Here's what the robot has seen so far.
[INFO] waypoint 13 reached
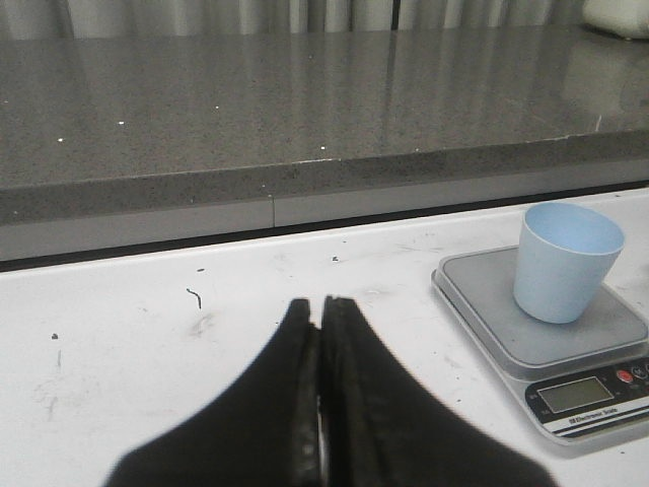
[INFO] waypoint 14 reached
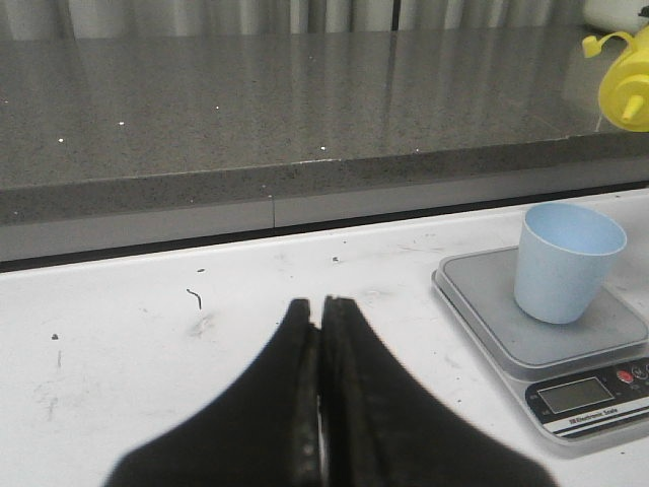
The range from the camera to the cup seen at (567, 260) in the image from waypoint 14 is 373 mm.
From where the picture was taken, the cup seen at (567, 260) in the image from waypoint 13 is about 372 mm away.
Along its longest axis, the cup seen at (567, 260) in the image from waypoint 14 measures 101 mm.
